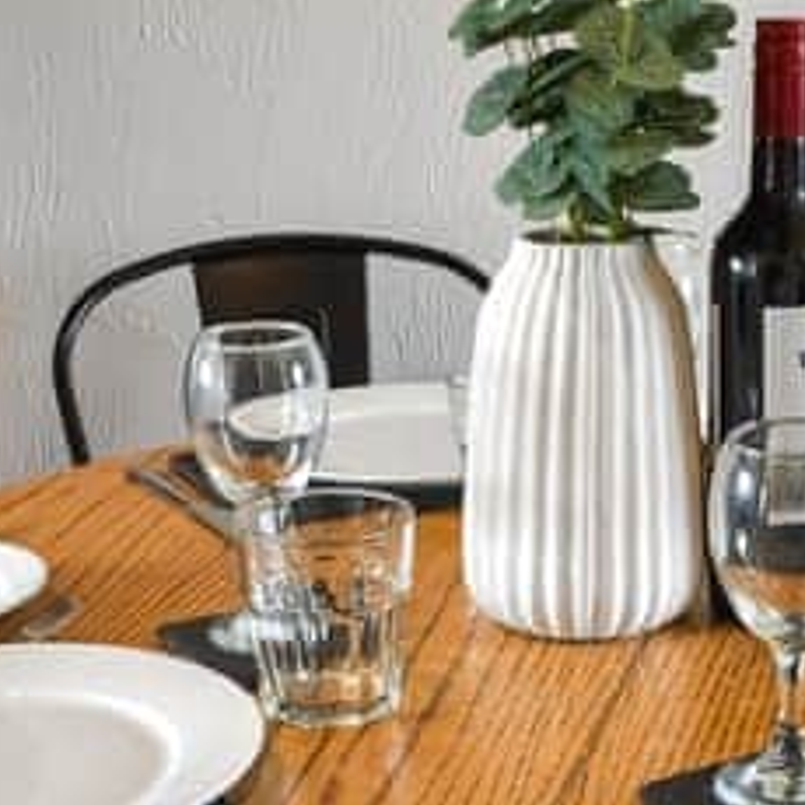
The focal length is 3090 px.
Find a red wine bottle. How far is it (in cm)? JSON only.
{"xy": [778, 260], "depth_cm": 152.4}
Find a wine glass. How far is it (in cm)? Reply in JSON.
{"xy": [792, 589], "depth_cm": 136.0}
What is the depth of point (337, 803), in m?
1.405
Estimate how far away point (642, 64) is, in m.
1.468
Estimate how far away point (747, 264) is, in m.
1.530
